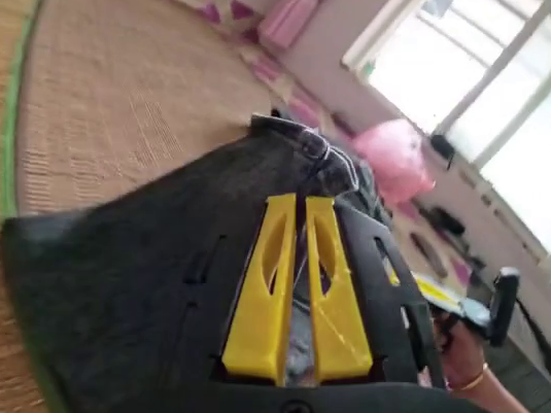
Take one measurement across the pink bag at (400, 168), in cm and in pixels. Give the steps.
True span: about 36.1 cm
Opposite edges: (378, 124), (414, 196)
Apparent span = sqrt((414 - 378)^2 + (196 - 124)^2) = 80 px
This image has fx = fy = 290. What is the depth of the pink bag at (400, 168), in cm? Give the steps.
Depth = focal length * true span / apparent span = 290 * 36.1 / 80 = 130.9 cm
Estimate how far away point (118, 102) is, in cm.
47.7
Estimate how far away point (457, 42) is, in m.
1.670
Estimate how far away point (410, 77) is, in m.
1.839
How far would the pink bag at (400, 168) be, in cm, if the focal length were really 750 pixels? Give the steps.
Depth = focal length * true span / apparent span = 750 * 36.1 / 80 = 338.4 cm
